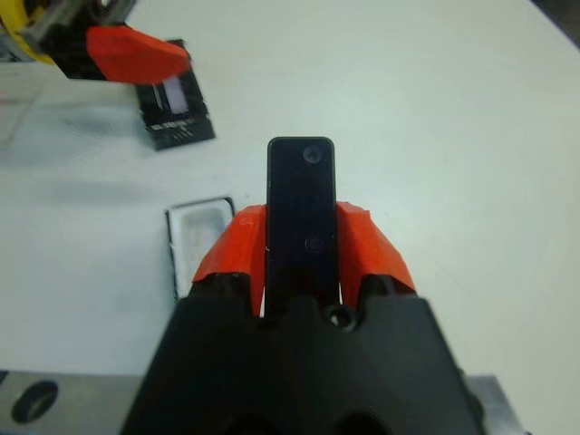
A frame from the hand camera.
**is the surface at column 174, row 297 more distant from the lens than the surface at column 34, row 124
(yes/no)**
no

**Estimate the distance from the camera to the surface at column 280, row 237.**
10.7cm

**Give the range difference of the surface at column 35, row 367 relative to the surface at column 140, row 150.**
-7.3cm

